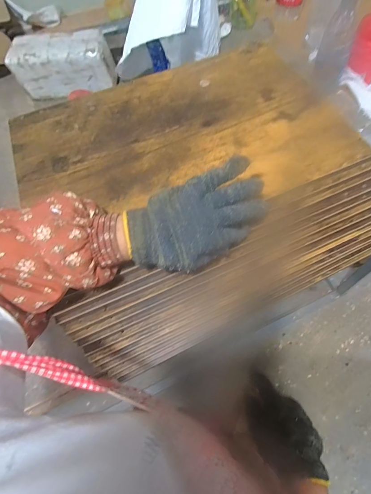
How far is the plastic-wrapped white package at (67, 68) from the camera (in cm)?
70.5
